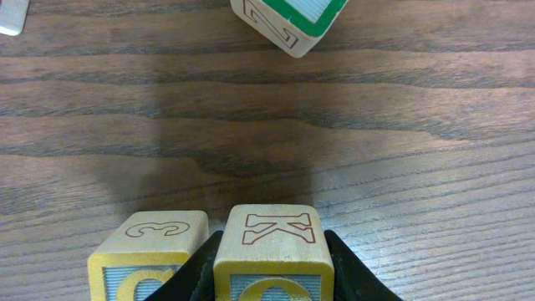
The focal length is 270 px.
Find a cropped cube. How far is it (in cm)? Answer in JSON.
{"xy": [273, 262], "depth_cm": 7.1}
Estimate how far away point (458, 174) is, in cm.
11.1
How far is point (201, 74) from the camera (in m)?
0.098
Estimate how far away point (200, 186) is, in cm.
10.5
